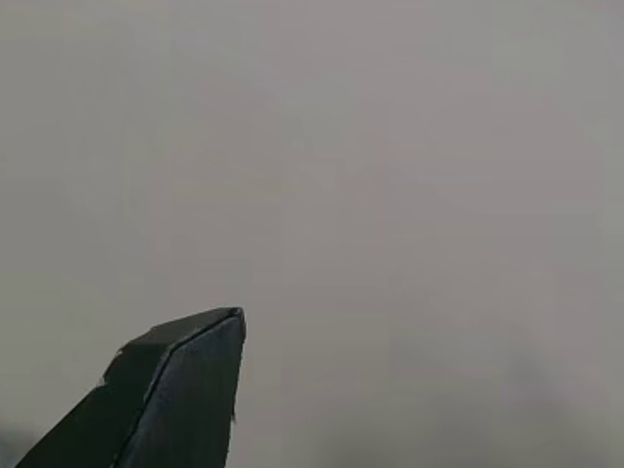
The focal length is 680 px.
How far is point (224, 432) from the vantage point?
3.81 inches

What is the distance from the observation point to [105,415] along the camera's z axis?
70 mm

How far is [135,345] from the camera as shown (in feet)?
0.270

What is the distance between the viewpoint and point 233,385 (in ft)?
0.336

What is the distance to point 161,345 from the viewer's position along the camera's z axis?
0.267ft
